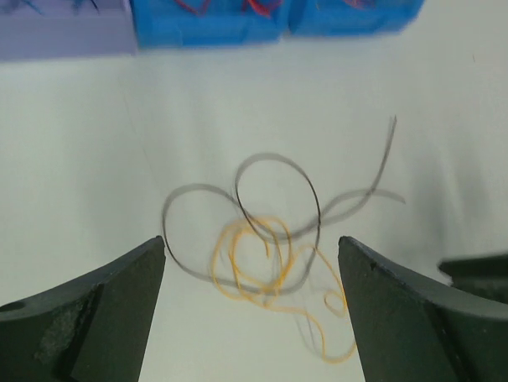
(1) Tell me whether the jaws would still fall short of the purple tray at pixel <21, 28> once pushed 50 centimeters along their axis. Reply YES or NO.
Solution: NO
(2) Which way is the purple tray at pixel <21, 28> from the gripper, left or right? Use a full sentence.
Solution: Relative to the end effector, the purple tray at pixel <21, 28> falls on the left.
